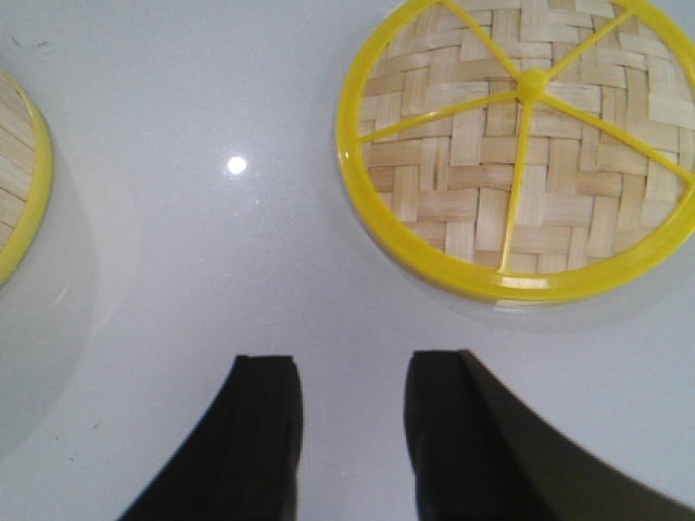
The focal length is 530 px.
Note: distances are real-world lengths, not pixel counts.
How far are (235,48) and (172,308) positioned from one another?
0.189m

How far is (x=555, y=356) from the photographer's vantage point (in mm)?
291

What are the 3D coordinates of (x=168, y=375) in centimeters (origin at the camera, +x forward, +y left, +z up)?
(31.0, 10.1, -7.3)

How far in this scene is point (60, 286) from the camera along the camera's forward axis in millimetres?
335

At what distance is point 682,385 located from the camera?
0.919 feet

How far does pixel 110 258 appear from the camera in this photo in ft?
1.107

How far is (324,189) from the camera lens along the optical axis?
1.107 feet

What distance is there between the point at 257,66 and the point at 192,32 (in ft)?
0.195

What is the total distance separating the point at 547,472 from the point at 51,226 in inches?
13.96

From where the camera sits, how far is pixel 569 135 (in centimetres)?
29.1

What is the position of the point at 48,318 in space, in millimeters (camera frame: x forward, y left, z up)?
(329, 180, -43)

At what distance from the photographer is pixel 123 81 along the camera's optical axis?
1.248 feet

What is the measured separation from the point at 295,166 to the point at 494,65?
133mm

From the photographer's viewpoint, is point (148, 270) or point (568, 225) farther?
point (148, 270)

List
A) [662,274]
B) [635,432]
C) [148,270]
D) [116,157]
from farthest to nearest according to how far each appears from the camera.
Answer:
[116,157]
[148,270]
[662,274]
[635,432]

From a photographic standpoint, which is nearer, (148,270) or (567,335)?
(567,335)

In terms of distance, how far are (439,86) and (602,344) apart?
17.0 cm

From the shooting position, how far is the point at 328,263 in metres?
0.321

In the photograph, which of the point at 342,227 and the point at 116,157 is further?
the point at 116,157

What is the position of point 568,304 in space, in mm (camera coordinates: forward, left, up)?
(299, -125, -31)

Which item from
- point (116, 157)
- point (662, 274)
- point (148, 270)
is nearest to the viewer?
point (662, 274)

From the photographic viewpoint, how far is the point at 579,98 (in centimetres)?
29.6

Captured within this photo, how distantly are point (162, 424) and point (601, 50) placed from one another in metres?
0.328
